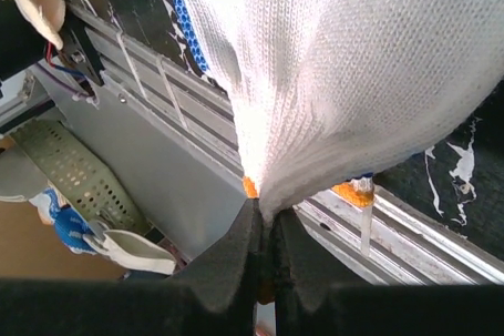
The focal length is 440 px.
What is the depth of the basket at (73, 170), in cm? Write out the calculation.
True size ≈ 8.1 cm
Opposite edges: (64, 196), (102, 162)
Size in the image = √((102 - 64)² + (196 - 162)²) = 51 px
Distance = focal length · true size / size in the image = 440 · 8.1 / 51 = 69.9 cm
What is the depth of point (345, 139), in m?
0.123
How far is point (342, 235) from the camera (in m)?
0.246
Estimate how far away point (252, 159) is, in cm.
13.7
